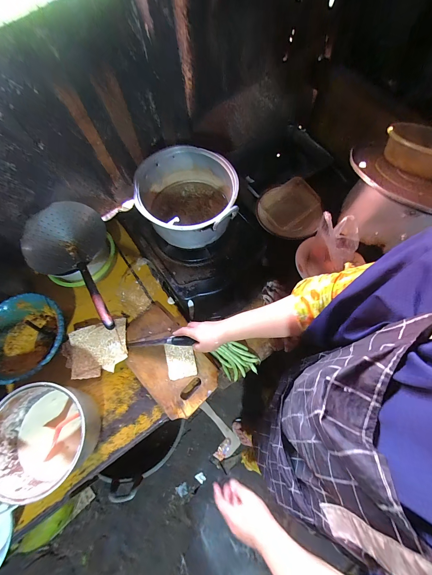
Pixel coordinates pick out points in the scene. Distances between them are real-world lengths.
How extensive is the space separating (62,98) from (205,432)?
1.259 metres

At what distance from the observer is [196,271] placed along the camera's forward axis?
648 millimetres

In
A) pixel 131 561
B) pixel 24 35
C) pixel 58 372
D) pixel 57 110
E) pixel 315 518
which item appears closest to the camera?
pixel 315 518

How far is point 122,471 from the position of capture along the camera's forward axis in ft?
2.520

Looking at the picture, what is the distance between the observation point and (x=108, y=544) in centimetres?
101.1

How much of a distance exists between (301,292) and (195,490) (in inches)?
42.81

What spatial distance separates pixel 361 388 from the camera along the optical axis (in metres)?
0.236

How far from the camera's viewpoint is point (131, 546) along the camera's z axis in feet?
3.307

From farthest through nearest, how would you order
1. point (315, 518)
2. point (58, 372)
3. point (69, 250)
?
point (69, 250), point (58, 372), point (315, 518)

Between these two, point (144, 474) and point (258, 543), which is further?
point (144, 474)

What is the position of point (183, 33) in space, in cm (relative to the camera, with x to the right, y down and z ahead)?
(-7.7, -60.8, 58.0)

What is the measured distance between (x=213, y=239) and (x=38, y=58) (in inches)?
18.24

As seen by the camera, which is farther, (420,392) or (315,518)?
(315,518)

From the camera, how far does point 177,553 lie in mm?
982

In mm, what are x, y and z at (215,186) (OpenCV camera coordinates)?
(0, -269, 646)

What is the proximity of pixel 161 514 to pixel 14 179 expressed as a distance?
1316mm

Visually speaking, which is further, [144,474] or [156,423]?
[144,474]

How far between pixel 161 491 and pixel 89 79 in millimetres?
1434

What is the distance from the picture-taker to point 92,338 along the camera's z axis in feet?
2.075

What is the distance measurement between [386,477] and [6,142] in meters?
0.795

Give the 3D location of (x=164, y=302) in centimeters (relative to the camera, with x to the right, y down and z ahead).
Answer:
(-14.6, 4.2, 68.6)

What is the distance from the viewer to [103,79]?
1.804ft

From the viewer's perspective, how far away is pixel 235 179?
52.2 cm
